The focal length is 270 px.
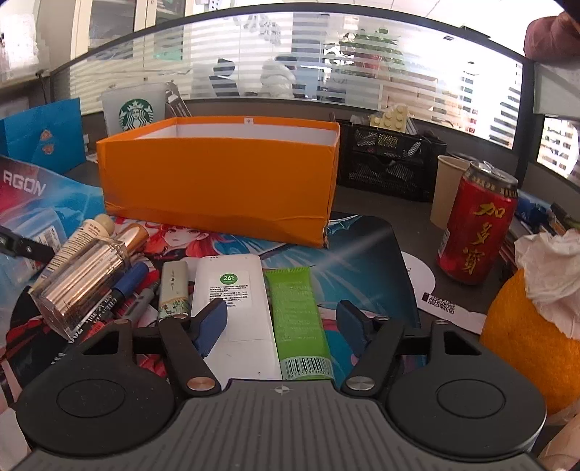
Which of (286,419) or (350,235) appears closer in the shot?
(286,419)

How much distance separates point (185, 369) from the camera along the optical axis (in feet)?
0.20

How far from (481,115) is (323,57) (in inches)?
13.34

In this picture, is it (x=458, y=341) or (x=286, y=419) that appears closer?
(x=286, y=419)

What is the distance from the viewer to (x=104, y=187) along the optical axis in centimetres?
29.3

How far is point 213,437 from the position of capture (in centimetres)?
4.0

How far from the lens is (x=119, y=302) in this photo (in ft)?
0.59

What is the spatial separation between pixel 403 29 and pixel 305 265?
48.7 cm

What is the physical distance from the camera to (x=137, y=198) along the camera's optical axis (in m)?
0.29

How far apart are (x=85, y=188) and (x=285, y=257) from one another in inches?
16.02

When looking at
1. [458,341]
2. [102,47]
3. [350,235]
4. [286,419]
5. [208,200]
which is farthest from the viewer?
[102,47]

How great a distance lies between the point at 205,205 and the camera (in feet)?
0.89

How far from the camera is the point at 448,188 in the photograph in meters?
0.30

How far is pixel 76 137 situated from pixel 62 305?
2.095 ft

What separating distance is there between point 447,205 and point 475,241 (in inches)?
5.19

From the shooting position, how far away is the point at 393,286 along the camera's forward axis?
223 mm

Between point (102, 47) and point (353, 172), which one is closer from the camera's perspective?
point (353, 172)

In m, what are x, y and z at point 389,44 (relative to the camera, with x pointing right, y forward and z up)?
(0.209, 0.383, 0.374)

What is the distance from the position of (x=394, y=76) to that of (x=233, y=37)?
343 millimetres

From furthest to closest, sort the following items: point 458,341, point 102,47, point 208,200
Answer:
point 102,47
point 208,200
point 458,341

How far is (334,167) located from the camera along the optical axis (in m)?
0.24

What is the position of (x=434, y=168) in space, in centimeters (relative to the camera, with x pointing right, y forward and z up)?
(25.2, 38.0, 11.7)

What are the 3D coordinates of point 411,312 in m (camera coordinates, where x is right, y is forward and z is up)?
(0.107, 0.197, -0.058)
